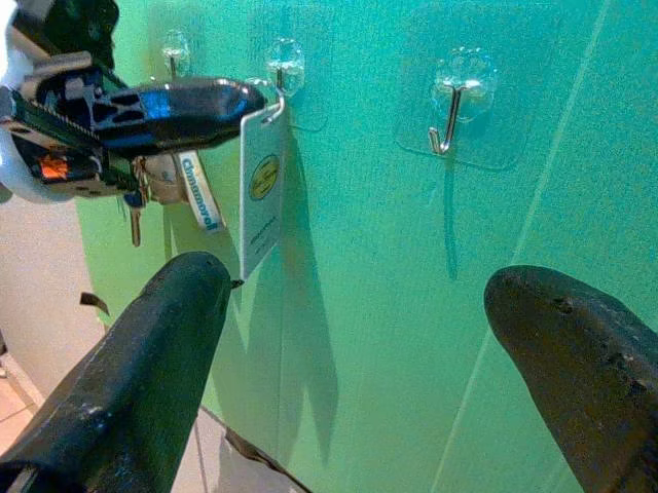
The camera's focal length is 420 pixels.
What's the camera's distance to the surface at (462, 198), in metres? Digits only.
0.170

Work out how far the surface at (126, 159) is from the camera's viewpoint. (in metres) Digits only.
0.207

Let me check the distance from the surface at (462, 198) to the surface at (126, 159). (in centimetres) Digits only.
16.1

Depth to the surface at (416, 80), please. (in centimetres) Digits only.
16.5

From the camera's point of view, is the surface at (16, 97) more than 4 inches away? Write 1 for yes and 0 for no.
1

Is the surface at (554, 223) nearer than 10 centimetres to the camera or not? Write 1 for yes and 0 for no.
0

